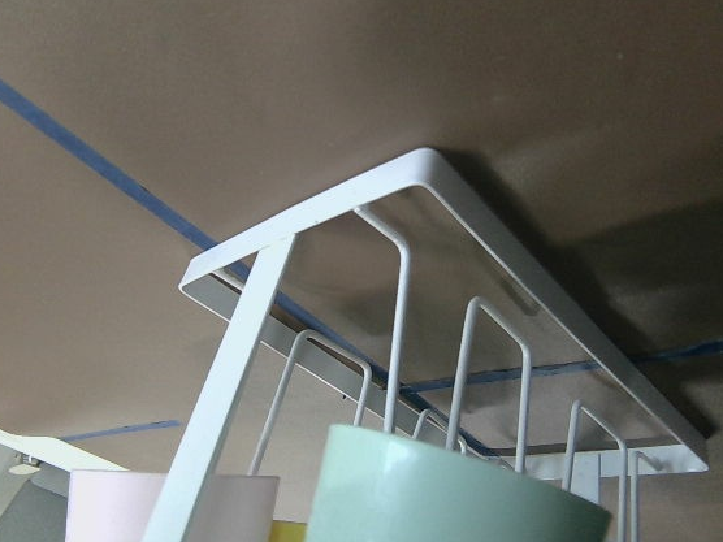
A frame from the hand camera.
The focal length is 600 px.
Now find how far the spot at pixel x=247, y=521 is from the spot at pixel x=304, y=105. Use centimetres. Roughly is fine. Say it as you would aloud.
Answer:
fourteen centimetres
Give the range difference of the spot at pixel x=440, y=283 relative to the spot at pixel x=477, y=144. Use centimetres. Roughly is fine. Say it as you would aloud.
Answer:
six centimetres
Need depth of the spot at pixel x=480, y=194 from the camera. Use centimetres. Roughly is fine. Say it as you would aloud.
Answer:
nineteen centimetres
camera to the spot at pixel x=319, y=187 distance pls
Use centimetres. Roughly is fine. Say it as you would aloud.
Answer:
twenty centimetres
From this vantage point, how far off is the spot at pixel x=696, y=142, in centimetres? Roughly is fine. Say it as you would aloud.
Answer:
sixteen centimetres
